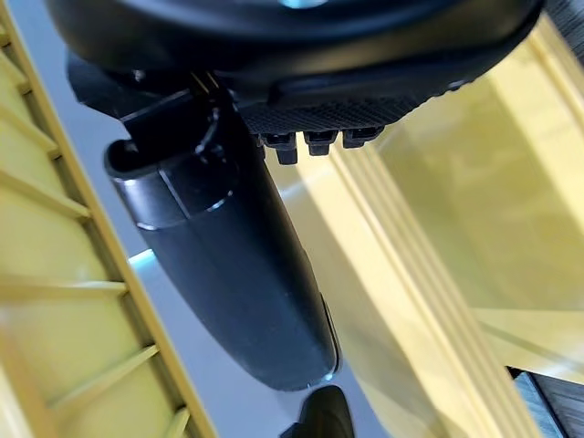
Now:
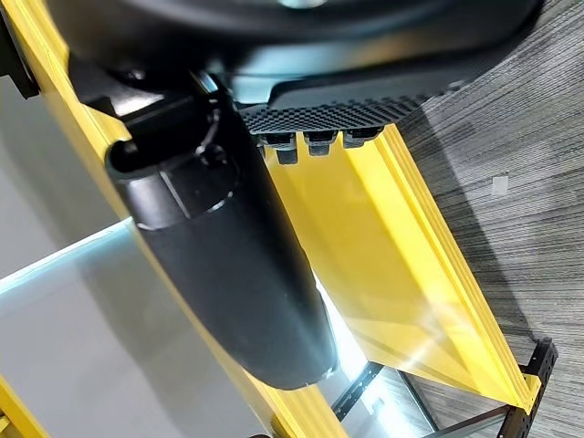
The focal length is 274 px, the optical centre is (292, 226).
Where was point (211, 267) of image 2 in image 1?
on the gripper
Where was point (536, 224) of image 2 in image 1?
out of view
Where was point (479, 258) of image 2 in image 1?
out of view
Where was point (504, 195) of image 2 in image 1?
out of view
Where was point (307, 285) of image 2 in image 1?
on the gripper
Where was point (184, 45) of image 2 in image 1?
on the gripper
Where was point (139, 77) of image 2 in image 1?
on the gripper
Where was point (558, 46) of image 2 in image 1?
out of view
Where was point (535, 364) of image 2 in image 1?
out of view
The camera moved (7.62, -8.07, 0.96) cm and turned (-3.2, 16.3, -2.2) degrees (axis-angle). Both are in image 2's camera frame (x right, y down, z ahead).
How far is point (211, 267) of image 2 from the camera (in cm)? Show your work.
In image 1: it moves with the camera, so can't triangulate
Depth by eye ~ 6.7 cm
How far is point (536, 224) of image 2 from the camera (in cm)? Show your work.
In image 1: out of view, so can't triangulate
Depth by eye ~ 59.2 cm
